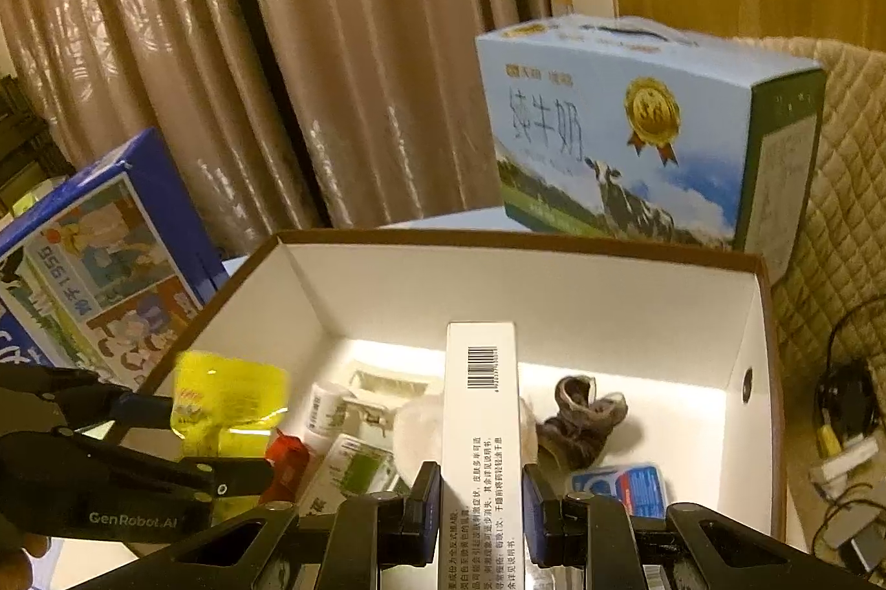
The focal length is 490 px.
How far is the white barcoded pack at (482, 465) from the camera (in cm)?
13.6
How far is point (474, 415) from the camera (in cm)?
14.5
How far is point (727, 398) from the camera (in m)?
0.300
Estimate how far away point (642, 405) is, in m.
0.319
